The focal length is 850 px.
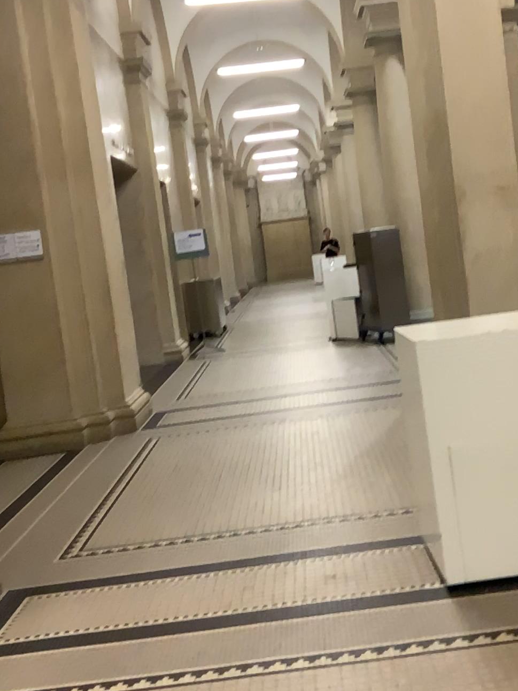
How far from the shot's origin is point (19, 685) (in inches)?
124

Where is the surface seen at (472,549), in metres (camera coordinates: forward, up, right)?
(3.39, -0.80, 0.84)

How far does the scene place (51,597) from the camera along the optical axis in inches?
154

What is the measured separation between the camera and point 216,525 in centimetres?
454

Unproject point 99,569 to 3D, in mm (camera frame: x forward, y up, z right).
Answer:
(4173, -1052, -747)

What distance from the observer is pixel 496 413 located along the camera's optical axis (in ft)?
10.9

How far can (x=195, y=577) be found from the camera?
3.91m

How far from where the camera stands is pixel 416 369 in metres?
3.39

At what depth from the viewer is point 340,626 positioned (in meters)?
3.23

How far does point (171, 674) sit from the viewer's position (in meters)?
3.07

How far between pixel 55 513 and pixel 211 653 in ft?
7.06

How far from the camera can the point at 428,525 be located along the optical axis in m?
3.85

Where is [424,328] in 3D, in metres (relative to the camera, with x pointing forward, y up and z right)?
(3.43, 0.07, 0.67)
